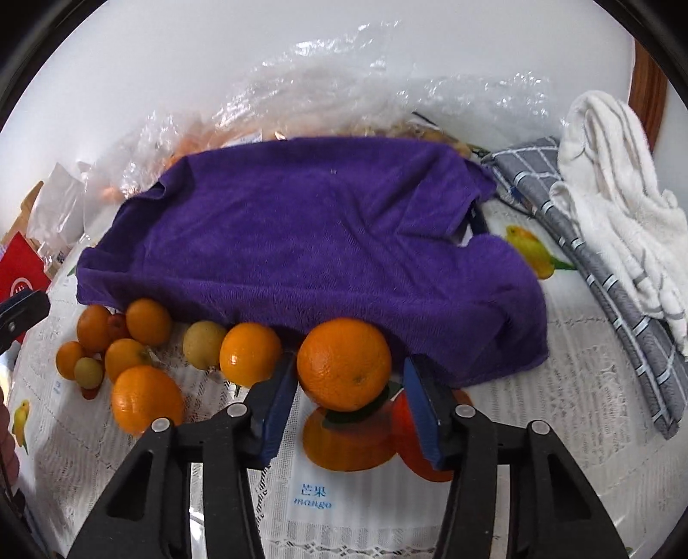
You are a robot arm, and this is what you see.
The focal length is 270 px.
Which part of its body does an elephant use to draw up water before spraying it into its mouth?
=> An elephant uses its trunk to draw up water.
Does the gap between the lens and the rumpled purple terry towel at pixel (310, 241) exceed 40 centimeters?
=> no
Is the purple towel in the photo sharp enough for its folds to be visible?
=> Yes, the purple towel is clear enough for its folds to be visible.
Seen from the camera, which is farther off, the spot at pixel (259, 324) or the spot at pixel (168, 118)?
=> spot at pixel (168, 118)
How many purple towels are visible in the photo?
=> One purple towel.
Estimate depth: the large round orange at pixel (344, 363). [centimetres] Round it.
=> 10
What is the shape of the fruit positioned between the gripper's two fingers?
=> The fruit between the gripper's fingers is round.
